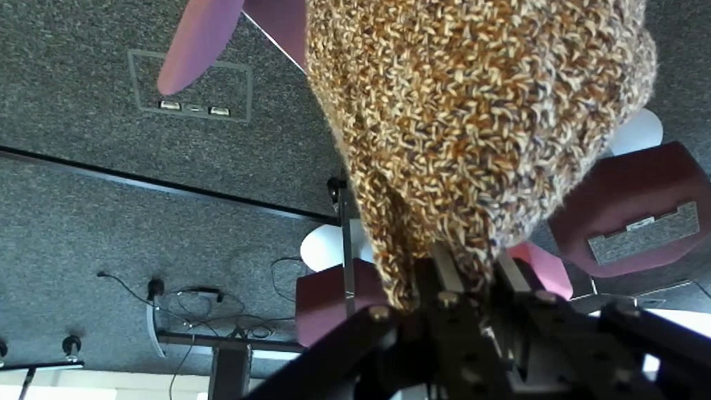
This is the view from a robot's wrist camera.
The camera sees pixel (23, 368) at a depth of 2.60 meters.
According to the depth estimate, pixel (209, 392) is 2.43 meters from the camera.
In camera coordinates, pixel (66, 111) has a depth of 1.52 meters.
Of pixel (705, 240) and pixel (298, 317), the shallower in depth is pixel (298, 317).
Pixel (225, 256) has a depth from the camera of 2.13 meters.
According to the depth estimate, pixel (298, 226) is 2.01 meters from the camera.
